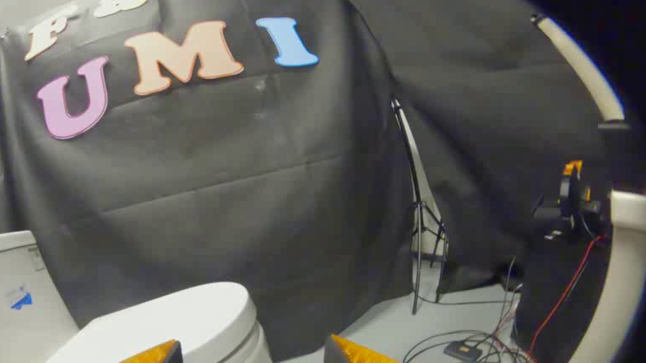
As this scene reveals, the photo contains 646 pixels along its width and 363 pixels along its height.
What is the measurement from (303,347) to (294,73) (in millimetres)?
1129

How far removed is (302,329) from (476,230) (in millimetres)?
850

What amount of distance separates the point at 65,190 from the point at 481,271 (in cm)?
172.0

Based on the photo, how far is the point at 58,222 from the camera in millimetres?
602

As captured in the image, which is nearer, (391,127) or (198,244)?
(198,244)

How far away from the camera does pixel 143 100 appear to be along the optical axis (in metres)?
0.753

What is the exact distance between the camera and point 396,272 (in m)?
1.101

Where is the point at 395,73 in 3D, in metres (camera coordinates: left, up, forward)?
(-0.322, 0.520, 1.051)

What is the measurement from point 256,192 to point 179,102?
0.432 meters

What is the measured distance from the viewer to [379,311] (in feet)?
3.512

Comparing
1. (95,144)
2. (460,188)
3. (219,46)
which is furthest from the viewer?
(460,188)

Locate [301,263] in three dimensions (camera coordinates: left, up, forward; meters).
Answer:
(0.062, -0.297, 0.841)

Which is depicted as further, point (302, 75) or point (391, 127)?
point (391, 127)

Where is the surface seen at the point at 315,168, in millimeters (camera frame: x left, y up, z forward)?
(22, 48, 877)

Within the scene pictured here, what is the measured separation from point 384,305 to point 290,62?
3.985 feet

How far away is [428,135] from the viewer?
41.98 inches

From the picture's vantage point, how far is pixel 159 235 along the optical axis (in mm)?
708

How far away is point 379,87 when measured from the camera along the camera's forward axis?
104.4 centimetres

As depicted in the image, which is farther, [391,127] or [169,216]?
[391,127]

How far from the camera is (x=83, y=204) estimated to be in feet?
2.112

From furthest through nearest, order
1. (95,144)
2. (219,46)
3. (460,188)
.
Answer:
(460,188) → (219,46) → (95,144)

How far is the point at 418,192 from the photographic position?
3.722ft

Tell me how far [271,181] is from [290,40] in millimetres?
648
